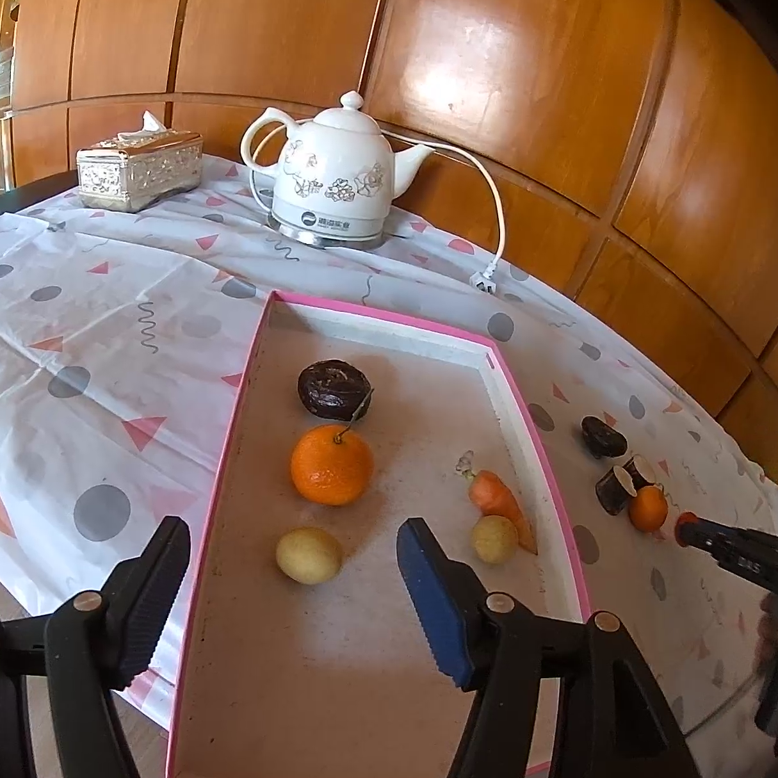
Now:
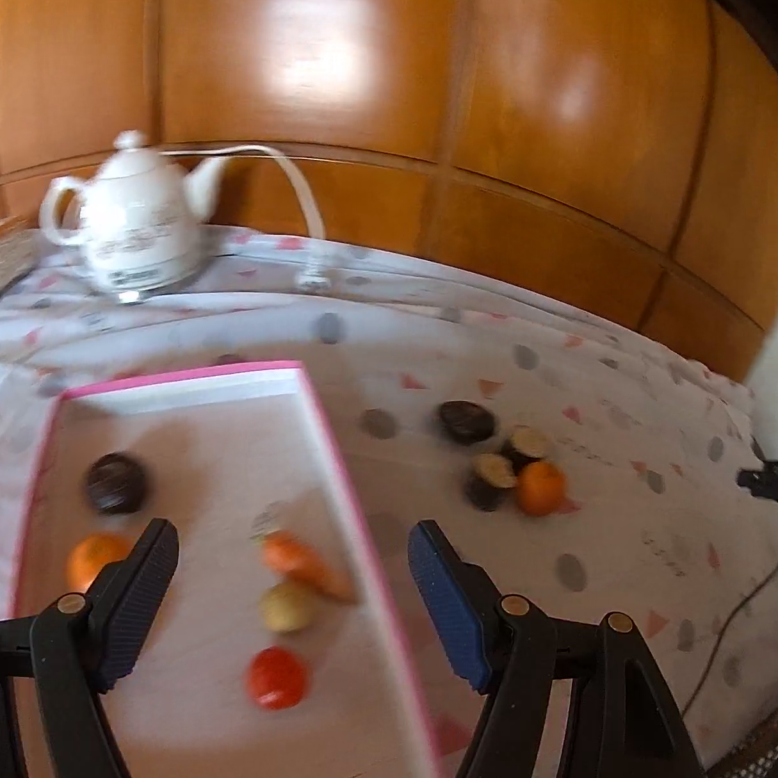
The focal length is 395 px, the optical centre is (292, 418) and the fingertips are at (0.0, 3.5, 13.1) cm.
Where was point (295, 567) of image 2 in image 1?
[503, 506]
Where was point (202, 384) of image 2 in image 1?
[406, 332]
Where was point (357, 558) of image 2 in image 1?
[540, 515]
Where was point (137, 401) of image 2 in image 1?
[341, 326]
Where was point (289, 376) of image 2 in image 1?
[481, 351]
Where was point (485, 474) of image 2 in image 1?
[619, 480]
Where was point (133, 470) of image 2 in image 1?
[359, 381]
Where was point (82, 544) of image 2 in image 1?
[313, 433]
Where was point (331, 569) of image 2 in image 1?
[523, 518]
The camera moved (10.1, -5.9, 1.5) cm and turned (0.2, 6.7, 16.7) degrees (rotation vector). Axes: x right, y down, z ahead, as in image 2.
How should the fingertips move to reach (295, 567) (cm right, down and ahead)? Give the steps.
In image 1: (503, 506)
Lens distortion: too large to triangulate
Estimated depth ≈ 19.3 cm
Right of the camera ≈ 0.2 cm
Down from the camera ≈ 7.7 cm
From the fingertips = (right, down, depth) - fingertips = (0.2, 7.7, 19.3) - (0.0, 3.5, 13.1) = (0.2, 4.2, 6.2) cm
Between the fingers? no
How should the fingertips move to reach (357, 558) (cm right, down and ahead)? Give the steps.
In image 1: (540, 515)
Lens distortion: too large to triangulate
Estimated depth ≈ 19.6 cm
Right of the camera ≈ 3.4 cm
Down from the camera ≈ 7.4 cm
From the fingertips = (right, down, depth) - fingertips = (3.4, 7.4, 19.6) - (0.0, 3.5, 13.1) = (3.4, 3.9, 6.5) cm
Between the fingers? no
